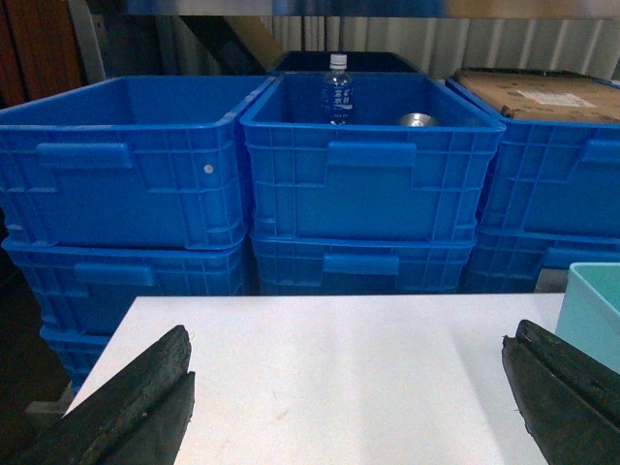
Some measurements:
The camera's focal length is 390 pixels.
[request] What is the distance between the camera and the white table at (329, 368)?
[reply] That's 0.415 m.
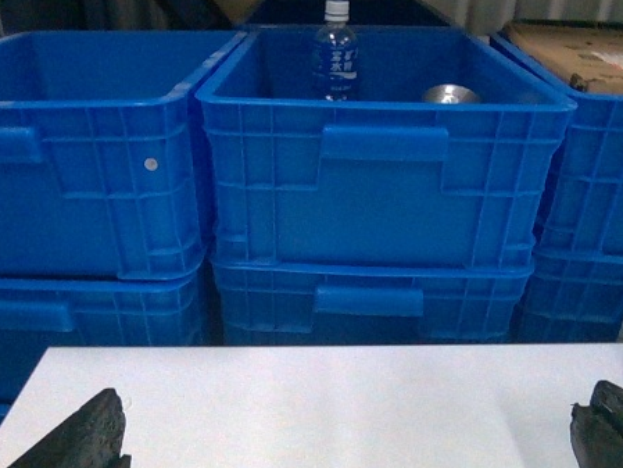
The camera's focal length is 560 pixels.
[request] What is the distance between the camera and pixel (20, 28)?
[reply] That's 0.901 m.
